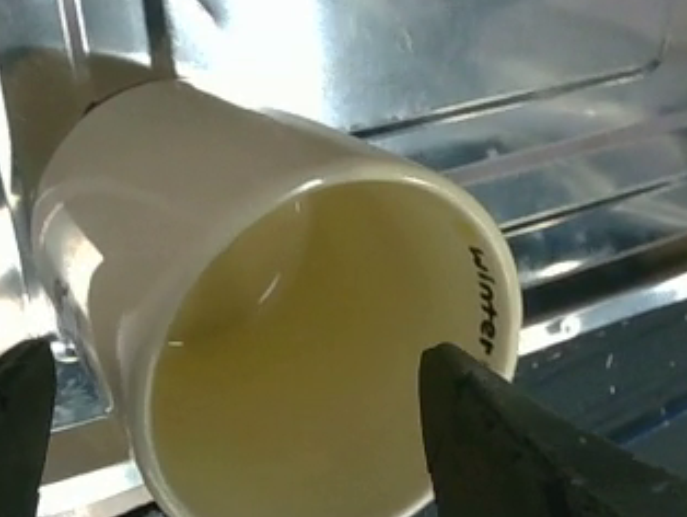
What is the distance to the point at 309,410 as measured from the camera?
0.199m

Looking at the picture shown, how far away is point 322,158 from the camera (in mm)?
150

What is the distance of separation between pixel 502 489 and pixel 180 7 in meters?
0.154

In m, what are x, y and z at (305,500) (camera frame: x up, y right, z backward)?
(-0.049, -0.008, -0.175)

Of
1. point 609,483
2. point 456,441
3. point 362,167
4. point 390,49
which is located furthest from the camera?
point 390,49

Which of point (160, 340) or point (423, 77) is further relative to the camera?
point (423, 77)

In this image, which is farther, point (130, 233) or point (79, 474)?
point (79, 474)

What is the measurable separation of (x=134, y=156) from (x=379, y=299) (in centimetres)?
6.6

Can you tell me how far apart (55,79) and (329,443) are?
4.31 inches

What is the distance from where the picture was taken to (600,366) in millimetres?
336

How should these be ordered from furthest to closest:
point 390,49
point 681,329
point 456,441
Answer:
point 681,329 → point 390,49 → point 456,441

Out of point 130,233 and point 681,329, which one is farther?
point 681,329

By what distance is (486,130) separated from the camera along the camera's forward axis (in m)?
0.277

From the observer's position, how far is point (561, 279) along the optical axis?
0.316m

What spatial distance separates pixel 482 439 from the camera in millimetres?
114

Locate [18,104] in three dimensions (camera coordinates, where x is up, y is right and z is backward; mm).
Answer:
(38, -80, -202)

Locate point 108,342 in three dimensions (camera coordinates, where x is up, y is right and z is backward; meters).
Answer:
(-0.015, -0.042, -0.150)

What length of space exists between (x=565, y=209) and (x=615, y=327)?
0.192ft

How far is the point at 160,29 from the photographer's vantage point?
0.214 metres

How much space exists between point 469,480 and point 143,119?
116 millimetres

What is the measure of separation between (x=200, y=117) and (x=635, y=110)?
6.93 inches

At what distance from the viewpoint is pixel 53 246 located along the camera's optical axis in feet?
0.632

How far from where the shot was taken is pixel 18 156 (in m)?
0.206
